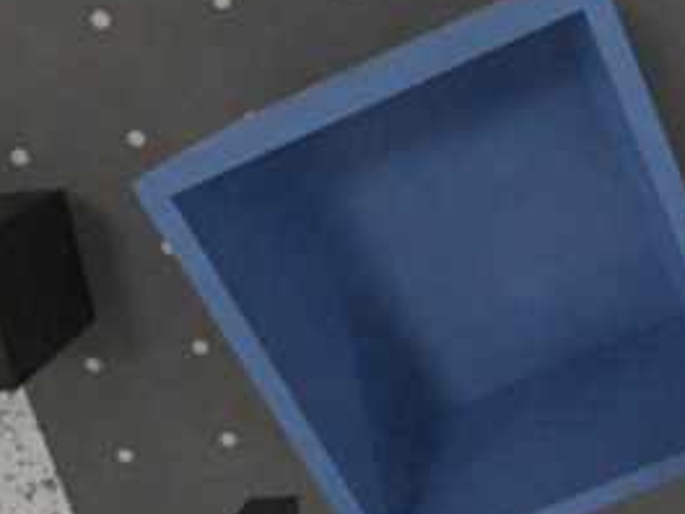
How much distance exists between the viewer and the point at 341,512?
24.7 cm

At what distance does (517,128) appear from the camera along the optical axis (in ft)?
0.878

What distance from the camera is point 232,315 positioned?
227 millimetres

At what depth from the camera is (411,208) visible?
288 mm

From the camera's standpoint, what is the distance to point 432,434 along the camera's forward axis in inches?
12.22

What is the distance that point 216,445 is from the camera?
34.9 centimetres

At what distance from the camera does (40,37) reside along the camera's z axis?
293 millimetres

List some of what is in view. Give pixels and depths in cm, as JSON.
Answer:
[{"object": "bin", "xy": [470, 281], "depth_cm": 29.5}]

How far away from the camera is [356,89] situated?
0.637 ft
